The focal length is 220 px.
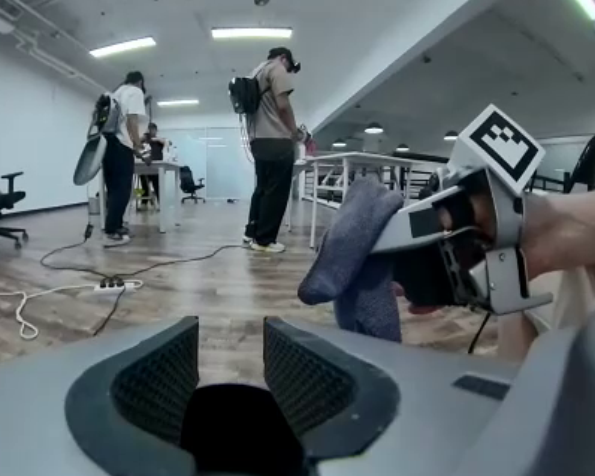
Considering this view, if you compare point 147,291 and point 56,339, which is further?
point 147,291

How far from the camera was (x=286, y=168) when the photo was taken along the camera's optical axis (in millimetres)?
1665

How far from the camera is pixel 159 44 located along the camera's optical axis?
2.544m

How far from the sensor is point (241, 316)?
0.916 m

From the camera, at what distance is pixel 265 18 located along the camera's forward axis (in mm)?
2493

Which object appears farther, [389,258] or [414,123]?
[414,123]

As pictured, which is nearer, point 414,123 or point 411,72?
point 411,72

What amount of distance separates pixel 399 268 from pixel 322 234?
2.226 m

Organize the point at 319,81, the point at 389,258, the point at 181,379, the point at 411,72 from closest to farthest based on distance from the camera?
the point at 181,379, the point at 389,258, the point at 411,72, the point at 319,81

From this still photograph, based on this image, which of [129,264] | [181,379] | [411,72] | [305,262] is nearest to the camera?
[181,379]

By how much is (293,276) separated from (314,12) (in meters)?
3.605

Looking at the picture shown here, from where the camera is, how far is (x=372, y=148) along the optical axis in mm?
5391

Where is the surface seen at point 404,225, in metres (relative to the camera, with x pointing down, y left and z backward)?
(-0.009, -0.085, -0.181)

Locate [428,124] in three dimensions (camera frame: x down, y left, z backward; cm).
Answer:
(-244.1, -313.7, -477.8)

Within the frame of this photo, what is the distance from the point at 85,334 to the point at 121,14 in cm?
413.1

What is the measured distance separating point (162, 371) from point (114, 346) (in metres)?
0.024

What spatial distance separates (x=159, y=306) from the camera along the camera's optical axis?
85.9 cm

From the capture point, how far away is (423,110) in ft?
14.358

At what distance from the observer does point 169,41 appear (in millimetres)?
2554

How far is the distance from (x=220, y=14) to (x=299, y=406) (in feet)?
13.466

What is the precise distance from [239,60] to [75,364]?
4942mm

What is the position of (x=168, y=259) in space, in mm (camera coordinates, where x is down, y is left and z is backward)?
(170, 871, -1379)

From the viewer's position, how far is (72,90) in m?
2.281
